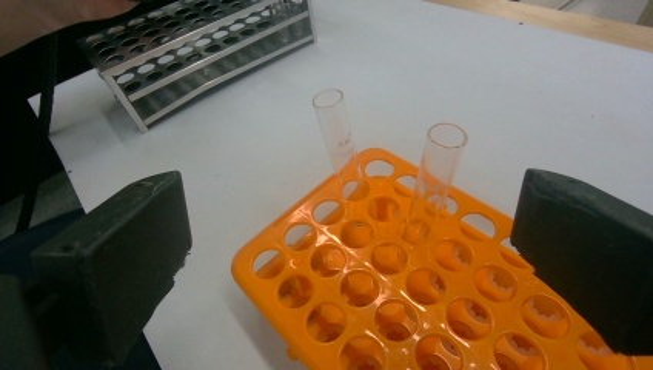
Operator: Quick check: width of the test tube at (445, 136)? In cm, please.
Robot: Looks like 1.4 centimeters.
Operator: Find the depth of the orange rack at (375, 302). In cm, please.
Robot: Roughly 15.6 centimeters.
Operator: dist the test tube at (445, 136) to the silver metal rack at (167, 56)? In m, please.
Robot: The distance is about 0.340 meters.
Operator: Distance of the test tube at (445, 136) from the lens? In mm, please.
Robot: It's roughly 126 millimeters from the lens.
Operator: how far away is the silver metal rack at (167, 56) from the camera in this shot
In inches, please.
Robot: Depth: 14.1 inches.
